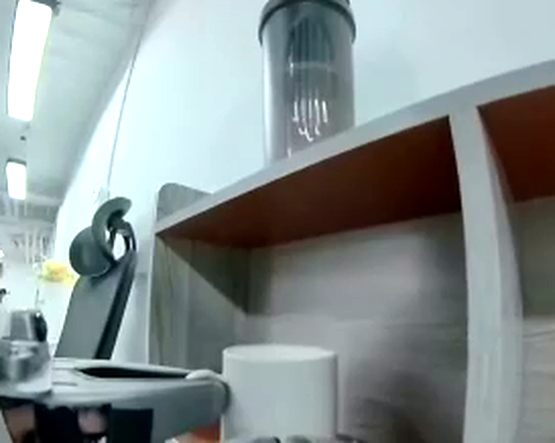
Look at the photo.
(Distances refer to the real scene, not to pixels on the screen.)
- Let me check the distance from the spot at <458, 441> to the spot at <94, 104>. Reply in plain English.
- It comes to 300.6 centimetres.
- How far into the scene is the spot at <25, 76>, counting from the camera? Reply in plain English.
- I'd estimate 152.6 centimetres.
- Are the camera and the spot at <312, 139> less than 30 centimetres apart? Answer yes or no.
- yes
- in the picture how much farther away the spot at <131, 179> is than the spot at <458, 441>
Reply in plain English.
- 77.3 centimetres behind.
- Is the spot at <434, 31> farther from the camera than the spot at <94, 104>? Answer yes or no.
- no
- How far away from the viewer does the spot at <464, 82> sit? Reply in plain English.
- Somewhere near 24.3 centimetres.
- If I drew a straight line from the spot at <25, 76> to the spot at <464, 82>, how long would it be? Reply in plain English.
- Somewhere around 223.8 centimetres.
